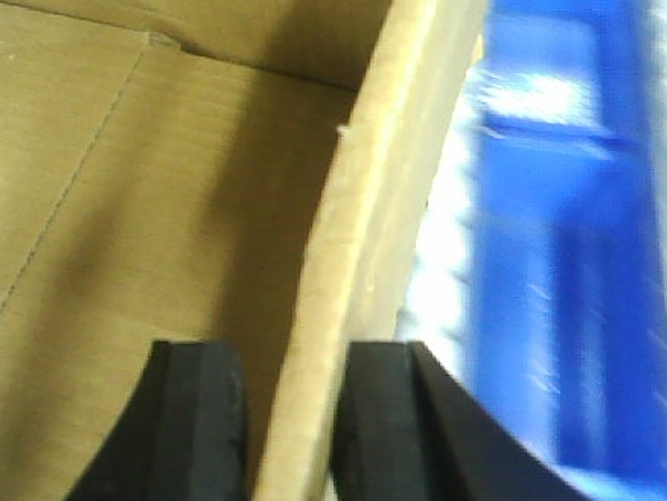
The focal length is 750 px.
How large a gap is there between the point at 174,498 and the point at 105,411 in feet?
0.720

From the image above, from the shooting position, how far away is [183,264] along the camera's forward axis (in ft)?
0.998

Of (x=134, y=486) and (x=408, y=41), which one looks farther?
(x=408, y=41)

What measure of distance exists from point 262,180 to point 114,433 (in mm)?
239

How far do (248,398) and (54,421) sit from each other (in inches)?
2.85

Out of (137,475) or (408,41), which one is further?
(408,41)

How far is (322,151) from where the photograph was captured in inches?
13.41

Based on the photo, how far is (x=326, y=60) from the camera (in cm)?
33.1

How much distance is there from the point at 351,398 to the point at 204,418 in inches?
0.79

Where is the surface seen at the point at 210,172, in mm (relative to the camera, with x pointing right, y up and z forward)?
(-54, 34, 327)

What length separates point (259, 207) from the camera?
322 mm

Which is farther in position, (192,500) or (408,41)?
(408,41)

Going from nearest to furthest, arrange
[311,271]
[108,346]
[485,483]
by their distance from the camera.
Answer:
[485,483]
[311,271]
[108,346]

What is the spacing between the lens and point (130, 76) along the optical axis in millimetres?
345

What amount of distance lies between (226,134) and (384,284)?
0.658 ft

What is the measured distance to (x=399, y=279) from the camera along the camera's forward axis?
0.193 meters

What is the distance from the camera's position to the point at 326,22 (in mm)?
310

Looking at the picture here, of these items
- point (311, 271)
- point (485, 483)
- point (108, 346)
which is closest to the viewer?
point (485, 483)

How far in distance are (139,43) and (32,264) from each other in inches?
4.41

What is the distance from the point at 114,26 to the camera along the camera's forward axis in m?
0.345

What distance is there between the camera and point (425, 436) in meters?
0.098

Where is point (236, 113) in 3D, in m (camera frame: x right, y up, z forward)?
(-0.044, 0.062, 0.336)

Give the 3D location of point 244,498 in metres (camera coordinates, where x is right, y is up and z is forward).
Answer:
(-0.011, -0.030, 0.093)
